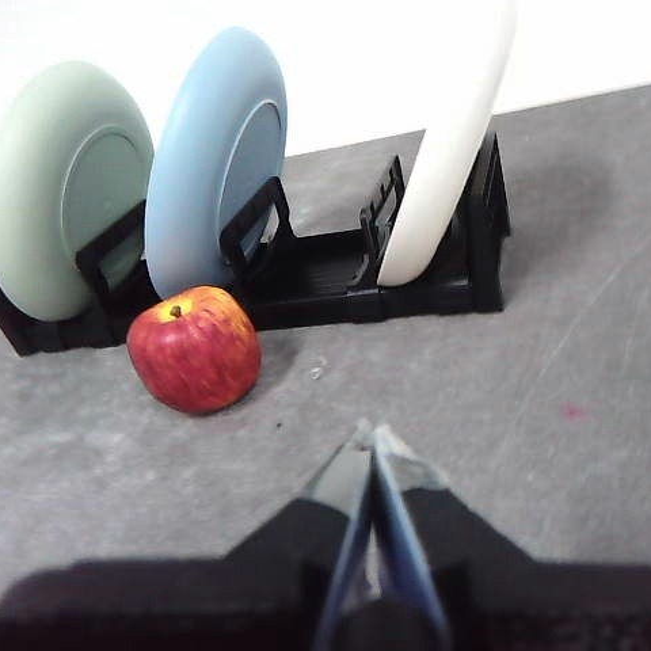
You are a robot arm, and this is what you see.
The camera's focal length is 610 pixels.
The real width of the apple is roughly 6.8 cm.
